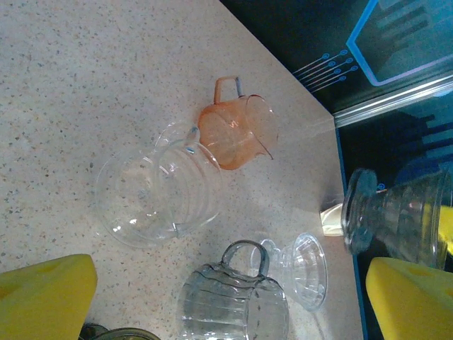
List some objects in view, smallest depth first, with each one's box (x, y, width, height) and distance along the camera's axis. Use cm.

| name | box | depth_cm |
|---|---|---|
| gray glass mug | [177, 240, 112, 100] | 26.7 |
| clear footed glass | [95, 124, 128, 124] | 31.1 |
| orange glass pitcher | [198, 76, 80, 94] | 37.6 |
| clear footed glass | [251, 233, 77, 79] | 43.0 |

